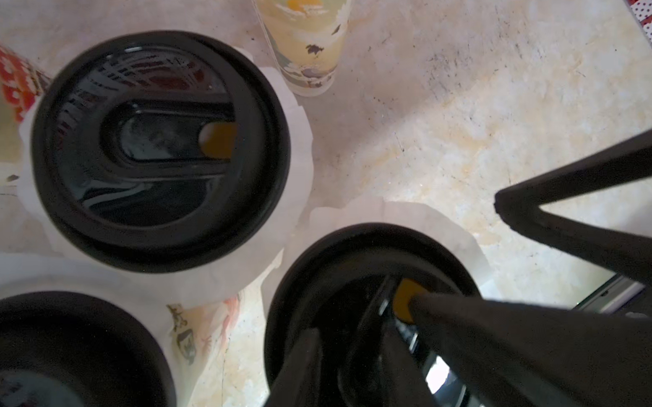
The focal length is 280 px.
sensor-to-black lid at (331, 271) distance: 4.1 inches.
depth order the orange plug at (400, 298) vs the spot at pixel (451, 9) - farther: The spot at pixel (451, 9).
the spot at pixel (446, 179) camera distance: 11.8 inches.
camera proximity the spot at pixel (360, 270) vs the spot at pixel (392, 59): The spot at pixel (360, 270).
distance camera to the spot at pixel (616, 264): 3.7 inches.
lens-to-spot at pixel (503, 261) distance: 11.6 inches.
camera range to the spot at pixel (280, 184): 4.4 inches.
